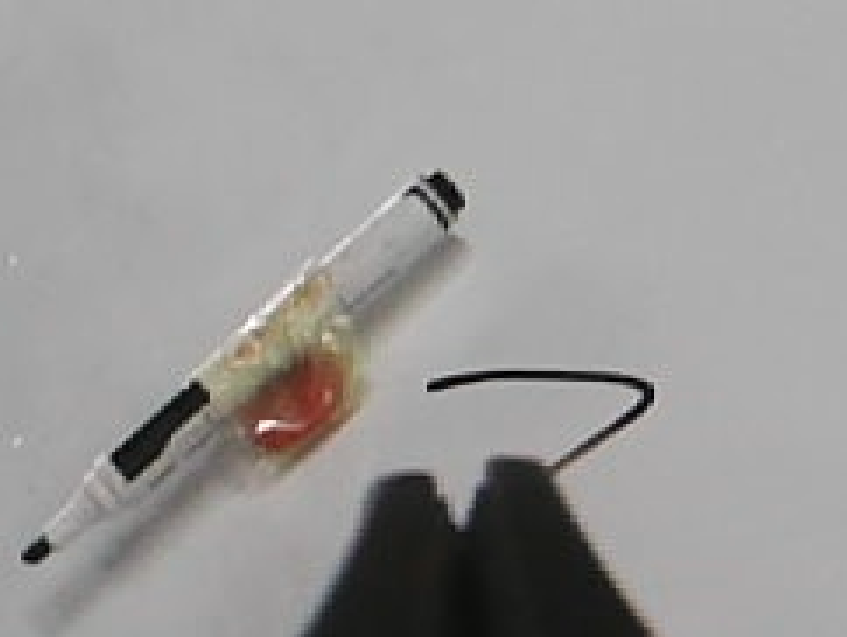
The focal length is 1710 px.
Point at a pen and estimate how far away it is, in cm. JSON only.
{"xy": [281, 379], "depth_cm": 43.1}
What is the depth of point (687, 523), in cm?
36.3
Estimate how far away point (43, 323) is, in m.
0.520
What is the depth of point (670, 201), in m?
0.422
